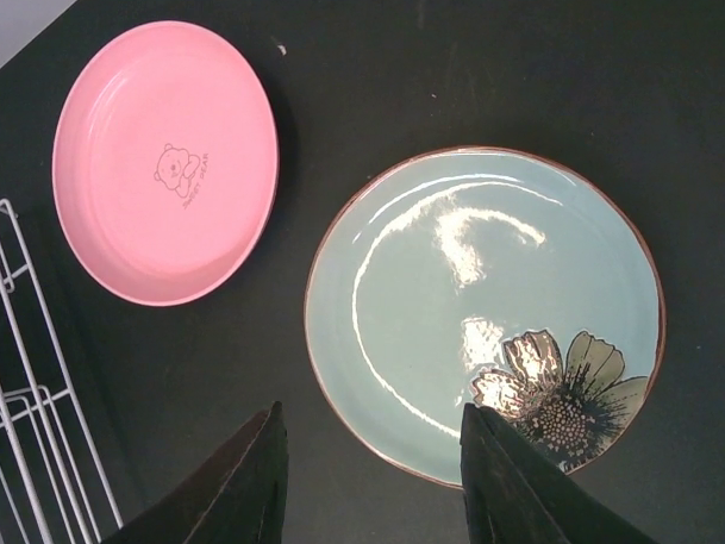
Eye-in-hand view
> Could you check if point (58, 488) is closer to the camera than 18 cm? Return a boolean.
False
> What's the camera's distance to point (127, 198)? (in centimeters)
36.4
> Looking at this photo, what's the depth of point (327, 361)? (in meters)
0.299
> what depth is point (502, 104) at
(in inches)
10.8
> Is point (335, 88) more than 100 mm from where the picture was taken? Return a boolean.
True
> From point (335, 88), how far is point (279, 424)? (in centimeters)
26.8
